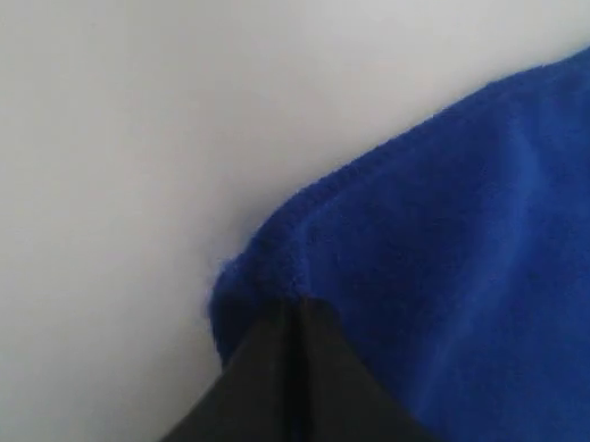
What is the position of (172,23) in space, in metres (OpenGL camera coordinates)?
(-0.035, 0.057, -0.158)

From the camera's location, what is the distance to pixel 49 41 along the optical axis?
0.147 meters

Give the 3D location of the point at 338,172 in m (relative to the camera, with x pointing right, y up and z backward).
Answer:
(0.013, 0.014, -0.163)

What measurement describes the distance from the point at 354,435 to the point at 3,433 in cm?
9.1

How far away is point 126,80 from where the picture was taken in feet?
0.494

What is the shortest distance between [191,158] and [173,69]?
0.026 m

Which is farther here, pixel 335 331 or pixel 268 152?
pixel 268 152

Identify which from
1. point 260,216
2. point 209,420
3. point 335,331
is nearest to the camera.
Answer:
point 209,420

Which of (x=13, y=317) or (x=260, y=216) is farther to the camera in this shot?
(x=260, y=216)

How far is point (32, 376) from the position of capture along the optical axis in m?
0.130

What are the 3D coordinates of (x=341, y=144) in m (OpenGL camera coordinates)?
(0.014, 0.023, -0.166)

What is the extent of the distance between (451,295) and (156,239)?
83 mm

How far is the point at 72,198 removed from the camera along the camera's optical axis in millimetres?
141

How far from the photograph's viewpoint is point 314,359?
91 mm

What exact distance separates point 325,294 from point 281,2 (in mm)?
90

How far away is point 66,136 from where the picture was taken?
0.143 m

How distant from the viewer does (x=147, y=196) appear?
146 millimetres

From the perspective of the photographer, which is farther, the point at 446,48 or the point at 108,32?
the point at 446,48

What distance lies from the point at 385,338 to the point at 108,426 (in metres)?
0.072

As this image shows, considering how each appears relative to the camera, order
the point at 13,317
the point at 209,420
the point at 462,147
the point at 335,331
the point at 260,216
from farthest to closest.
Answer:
the point at 462,147 > the point at 260,216 > the point at 13,317 > the point at 335,331 > the point at 209,420

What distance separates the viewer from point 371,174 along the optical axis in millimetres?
167

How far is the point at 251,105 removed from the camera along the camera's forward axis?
16.0 centimetres
